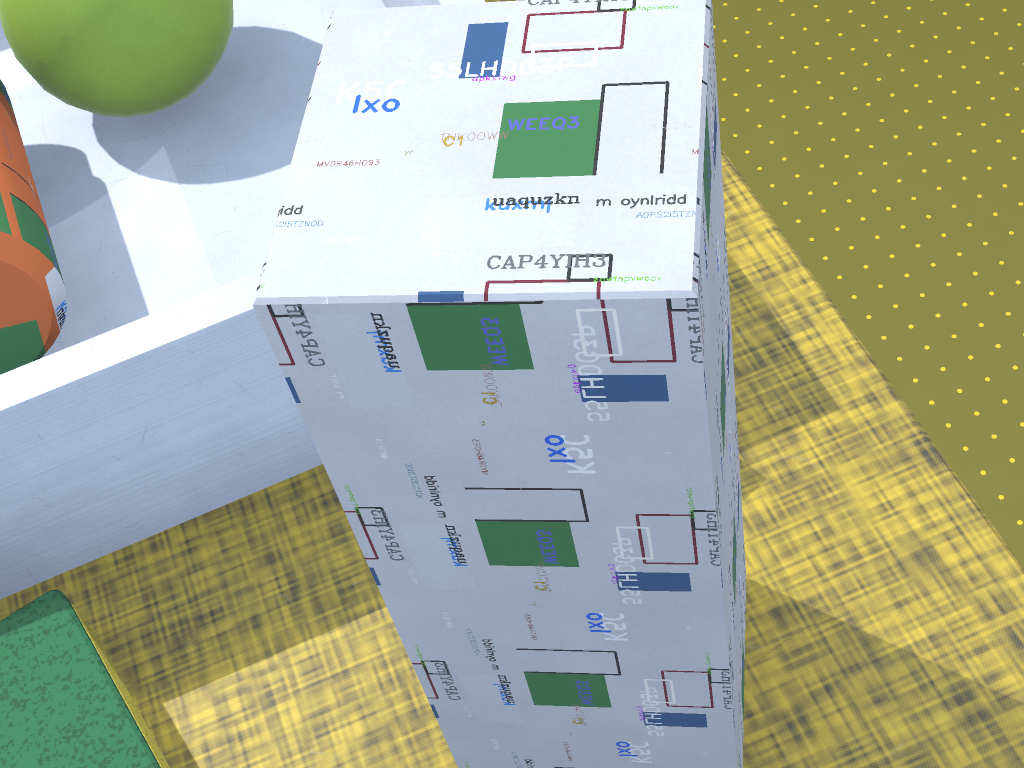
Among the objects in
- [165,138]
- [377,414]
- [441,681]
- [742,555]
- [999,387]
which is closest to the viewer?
[377,414]

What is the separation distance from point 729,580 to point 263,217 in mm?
272

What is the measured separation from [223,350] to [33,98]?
9.13 inches

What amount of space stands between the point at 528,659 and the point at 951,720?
0.130 metres

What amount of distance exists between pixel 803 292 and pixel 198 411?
0.192 m

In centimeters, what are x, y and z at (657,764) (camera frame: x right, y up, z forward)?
(3.4, -9.0, 35.9)

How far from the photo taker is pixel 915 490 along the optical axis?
431 millimetres

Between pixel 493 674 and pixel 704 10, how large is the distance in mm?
150

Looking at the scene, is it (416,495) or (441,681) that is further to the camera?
(441,681)

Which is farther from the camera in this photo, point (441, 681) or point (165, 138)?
point (165, 138)

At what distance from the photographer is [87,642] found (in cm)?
40.8

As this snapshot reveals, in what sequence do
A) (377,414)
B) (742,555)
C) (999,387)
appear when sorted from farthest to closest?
1. (999,387)
2. (742,555)
3. (377,414)

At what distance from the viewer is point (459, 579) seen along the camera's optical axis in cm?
29.7

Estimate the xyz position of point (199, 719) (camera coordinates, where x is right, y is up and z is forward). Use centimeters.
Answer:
(-8.7, -9.3, 42.1)

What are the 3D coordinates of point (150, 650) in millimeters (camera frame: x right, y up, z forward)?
(-104, -77, 437)

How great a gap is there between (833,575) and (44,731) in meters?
0.215

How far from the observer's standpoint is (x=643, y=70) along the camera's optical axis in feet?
0.828

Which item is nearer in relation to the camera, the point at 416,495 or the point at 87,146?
the point at 416,495

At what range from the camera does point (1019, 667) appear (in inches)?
15.52

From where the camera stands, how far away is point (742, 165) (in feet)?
4.505

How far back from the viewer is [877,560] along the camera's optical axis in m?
0.419

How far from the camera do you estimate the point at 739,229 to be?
0.501m

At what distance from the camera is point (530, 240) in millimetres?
233
